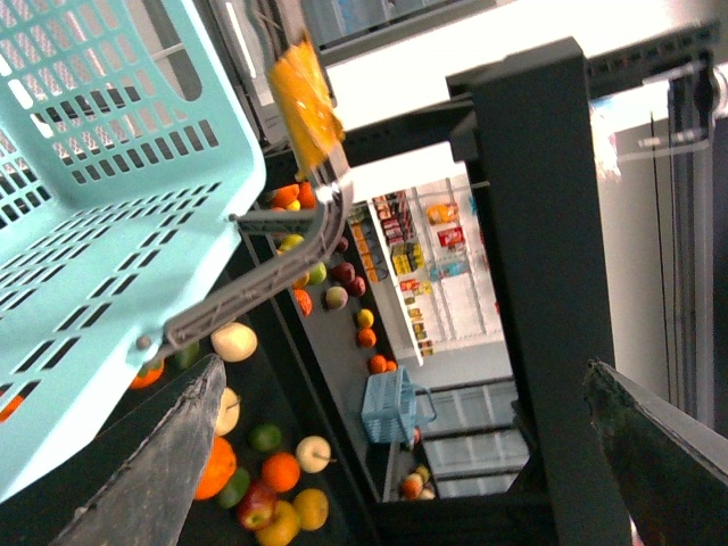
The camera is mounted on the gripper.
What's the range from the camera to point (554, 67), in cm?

39.6 cm

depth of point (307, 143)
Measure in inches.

8.5 in

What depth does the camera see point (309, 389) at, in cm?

108.7 cm

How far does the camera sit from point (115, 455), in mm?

68 mm

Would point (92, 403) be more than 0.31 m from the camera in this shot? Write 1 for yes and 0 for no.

0

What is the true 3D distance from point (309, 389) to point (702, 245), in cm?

86.4 cm

